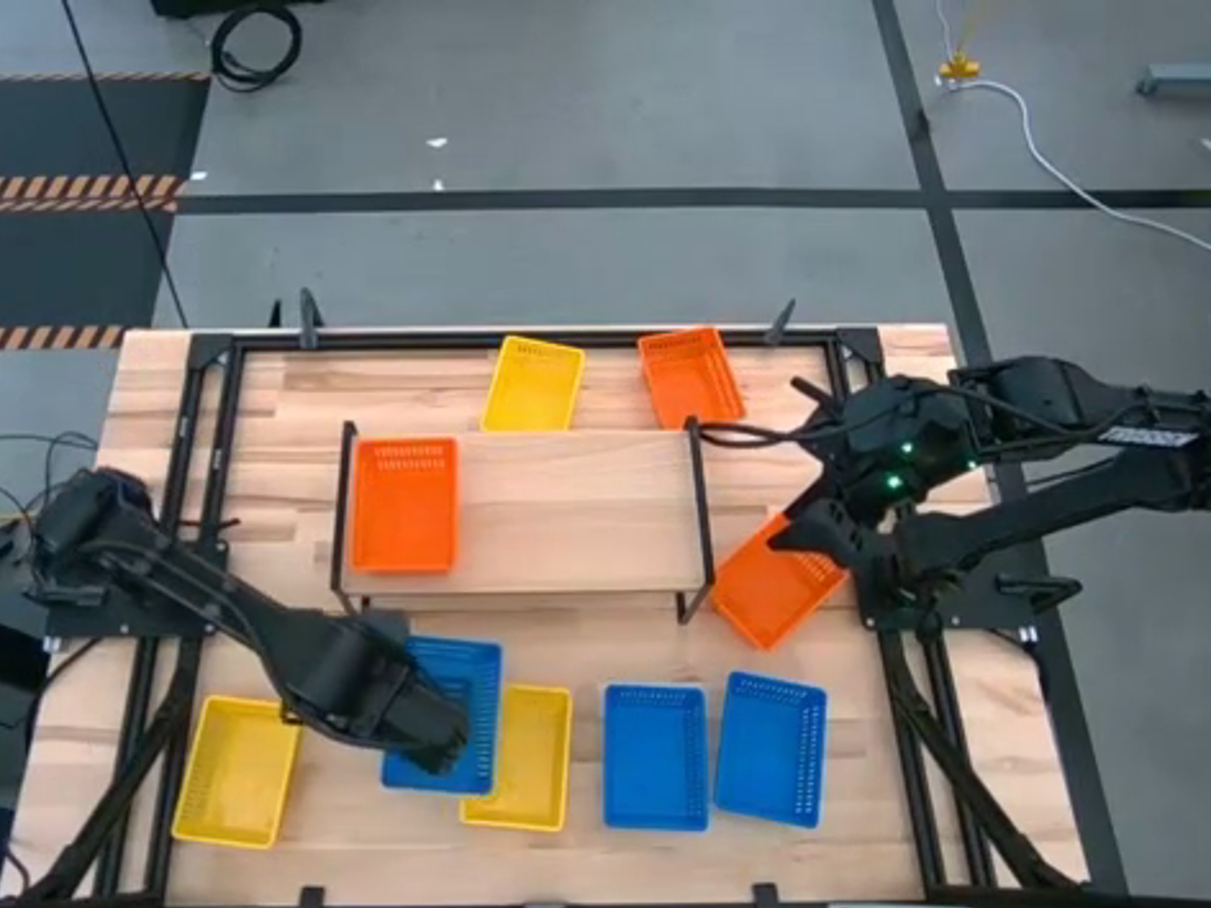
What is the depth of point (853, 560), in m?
0.678
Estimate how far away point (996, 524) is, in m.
0.862
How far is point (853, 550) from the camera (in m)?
0.676
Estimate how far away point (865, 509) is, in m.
0.723
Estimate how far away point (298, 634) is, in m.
0.608
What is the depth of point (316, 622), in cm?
61.3
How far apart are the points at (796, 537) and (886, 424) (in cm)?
16.3
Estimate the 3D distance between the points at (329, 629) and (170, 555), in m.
0.133
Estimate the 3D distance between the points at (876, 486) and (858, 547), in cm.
6.2
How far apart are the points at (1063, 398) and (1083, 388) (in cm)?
3.4
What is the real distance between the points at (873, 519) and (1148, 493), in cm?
27.3
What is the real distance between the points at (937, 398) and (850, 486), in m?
0.139
